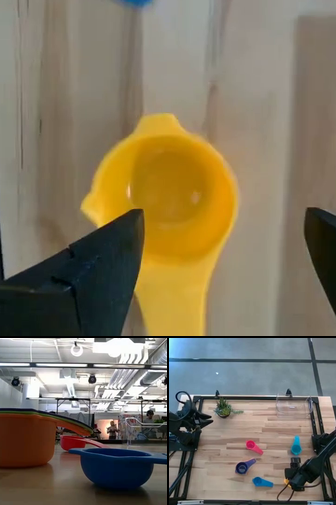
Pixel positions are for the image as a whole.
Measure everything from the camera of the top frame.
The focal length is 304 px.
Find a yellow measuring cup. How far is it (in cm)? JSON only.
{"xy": [165, 201], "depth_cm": 18.8}
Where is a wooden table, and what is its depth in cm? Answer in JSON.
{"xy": [268, 112], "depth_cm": 18.1}
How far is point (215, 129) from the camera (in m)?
0.183
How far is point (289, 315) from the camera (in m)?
0.202
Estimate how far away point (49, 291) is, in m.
0.053
